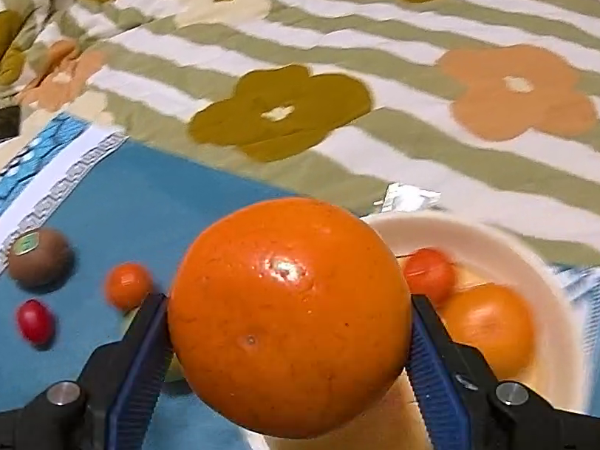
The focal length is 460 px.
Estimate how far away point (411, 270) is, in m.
0.264
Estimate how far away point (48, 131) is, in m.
0.489
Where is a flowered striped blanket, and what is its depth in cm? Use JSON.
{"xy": [560, 113], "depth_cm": 62.4}
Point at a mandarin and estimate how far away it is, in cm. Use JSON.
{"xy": [289, 303], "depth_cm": 8.9}
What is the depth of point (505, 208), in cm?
54.4
